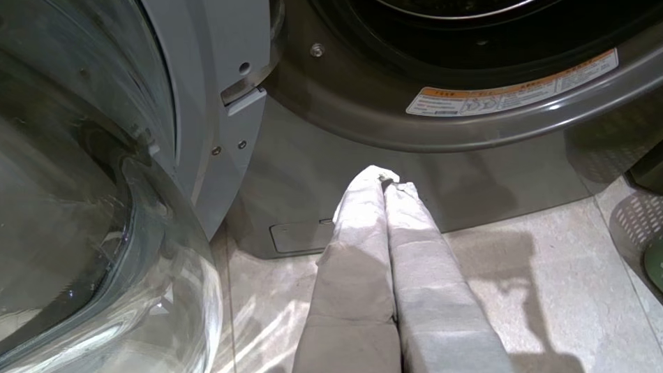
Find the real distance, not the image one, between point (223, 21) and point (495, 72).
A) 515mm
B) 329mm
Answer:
B) 329mm
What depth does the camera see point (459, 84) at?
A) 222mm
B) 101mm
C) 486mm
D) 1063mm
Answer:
C) 486mm
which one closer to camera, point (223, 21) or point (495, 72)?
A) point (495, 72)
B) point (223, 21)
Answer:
B) point (223, 21)
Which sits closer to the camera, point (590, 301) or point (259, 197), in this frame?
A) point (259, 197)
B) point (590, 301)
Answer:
A) point (259, 197)
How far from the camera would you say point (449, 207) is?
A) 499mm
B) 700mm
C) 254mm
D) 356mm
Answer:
B) 700mm
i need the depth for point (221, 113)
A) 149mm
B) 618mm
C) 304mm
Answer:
C) 304mm
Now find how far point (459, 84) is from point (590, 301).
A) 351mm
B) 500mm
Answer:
B) 500mm
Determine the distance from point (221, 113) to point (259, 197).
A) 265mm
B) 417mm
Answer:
A) 265mm
